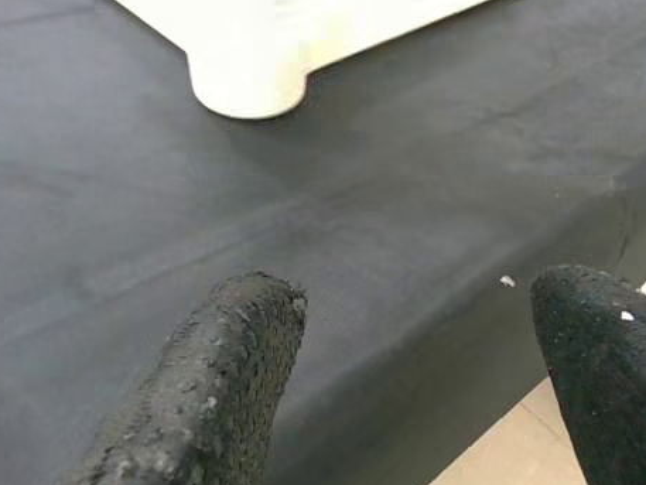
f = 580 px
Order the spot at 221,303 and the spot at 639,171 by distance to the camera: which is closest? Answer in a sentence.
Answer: The spot at 221,303 is in front.
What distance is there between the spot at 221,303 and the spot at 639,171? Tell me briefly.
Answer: Straight line: 27.5cm.
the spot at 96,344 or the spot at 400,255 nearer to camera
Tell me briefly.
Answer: Should be the spot at 96,344.
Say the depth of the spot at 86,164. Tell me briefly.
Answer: Somewhere near 25.7cm.
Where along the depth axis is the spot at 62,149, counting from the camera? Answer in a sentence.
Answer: It's roughly 26.2cm from the lens.
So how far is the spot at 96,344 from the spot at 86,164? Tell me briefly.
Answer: roughly 9.3cm
